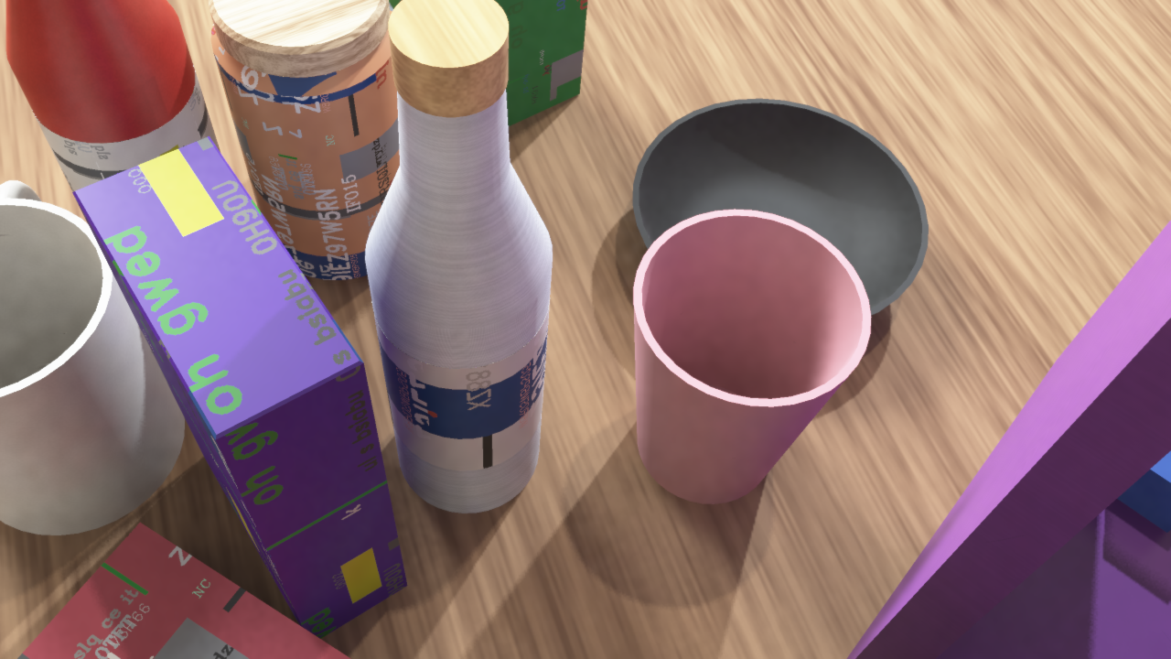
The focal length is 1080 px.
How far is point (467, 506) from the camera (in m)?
0.442
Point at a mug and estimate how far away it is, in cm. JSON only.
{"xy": [87, 400], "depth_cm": 37.5}
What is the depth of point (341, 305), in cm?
50.0
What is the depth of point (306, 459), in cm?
30.7
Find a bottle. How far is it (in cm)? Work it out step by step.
Pixel: (459, 265)
Endpoints: (365, 256), (552, 256)
Size in the image = 552 - 365 = 187 px
True size ≈ 5.8 cm
Depth = focal length · true size / size in the image = 1080 · 5.8 / 187 = 33.5 cm
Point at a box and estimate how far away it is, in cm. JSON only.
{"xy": [256, 377], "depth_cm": 28.3}
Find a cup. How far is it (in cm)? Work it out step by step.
Pixel: (740, 339)
Endpoints: (637, 445), (814, 232)
Size in the image = √((814 - 637)² + (445 - 232)²) = 277 px
True size ≈ 11.4 cm
Depth = focal length · true size / size in the image = 1080 · 11.4 / 277 = 44.4 cm
